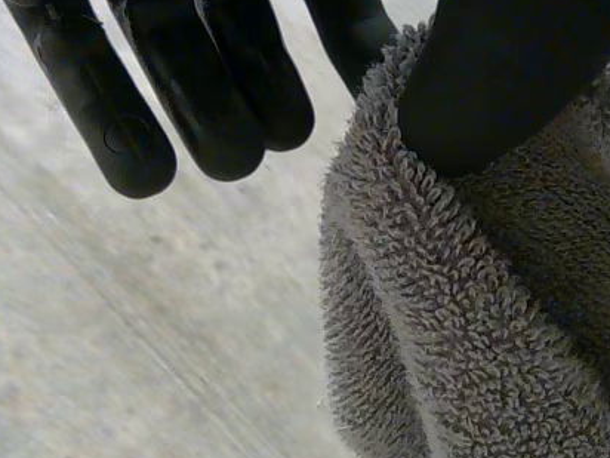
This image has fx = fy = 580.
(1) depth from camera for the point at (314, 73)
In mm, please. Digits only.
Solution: 826
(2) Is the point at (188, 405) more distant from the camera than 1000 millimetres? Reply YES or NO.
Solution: NO
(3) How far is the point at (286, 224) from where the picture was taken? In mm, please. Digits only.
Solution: 733
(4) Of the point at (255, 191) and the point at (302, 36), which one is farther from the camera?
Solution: point at (302, 36)
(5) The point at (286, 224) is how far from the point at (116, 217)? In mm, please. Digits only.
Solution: 206
